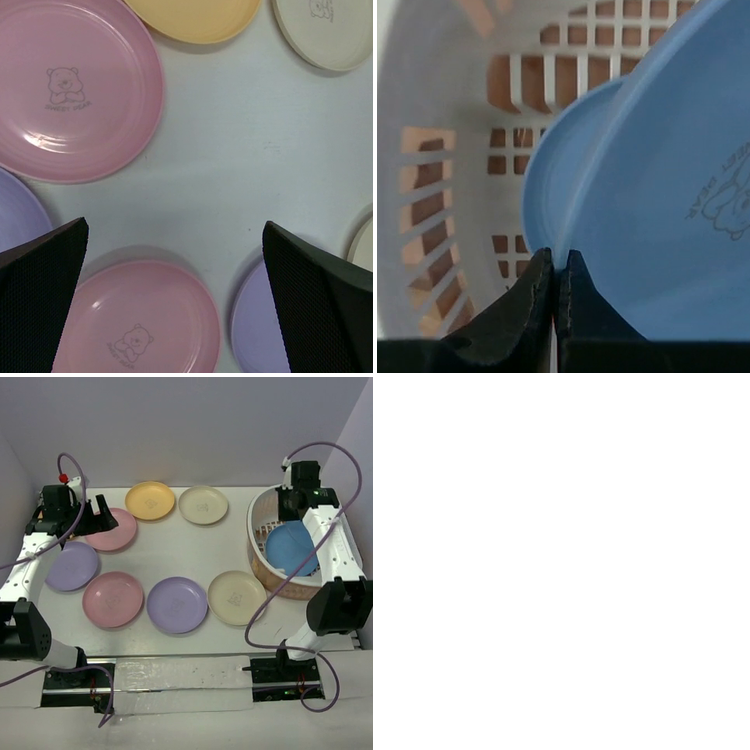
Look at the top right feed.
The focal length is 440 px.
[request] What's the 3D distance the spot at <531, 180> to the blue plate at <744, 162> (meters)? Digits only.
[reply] 0.167
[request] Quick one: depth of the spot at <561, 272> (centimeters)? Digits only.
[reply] 11.9
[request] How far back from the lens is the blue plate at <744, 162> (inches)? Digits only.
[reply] 6.3
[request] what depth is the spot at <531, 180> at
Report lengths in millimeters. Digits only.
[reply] 302
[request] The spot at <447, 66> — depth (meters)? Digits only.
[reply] 0.269
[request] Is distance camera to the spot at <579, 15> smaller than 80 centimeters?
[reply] Yes.
